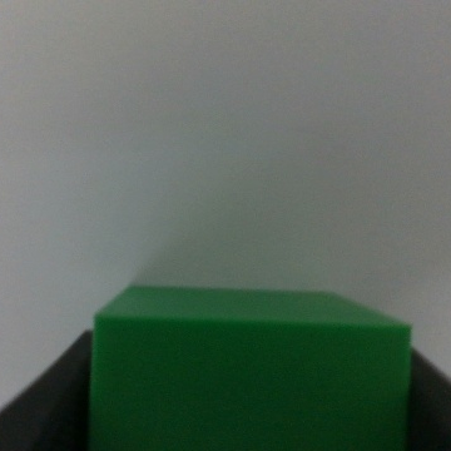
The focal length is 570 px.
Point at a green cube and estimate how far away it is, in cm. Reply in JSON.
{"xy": [234, 368], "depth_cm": 9.4}
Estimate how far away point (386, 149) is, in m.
0.144
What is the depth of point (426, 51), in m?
0.144
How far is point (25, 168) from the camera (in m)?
0.138
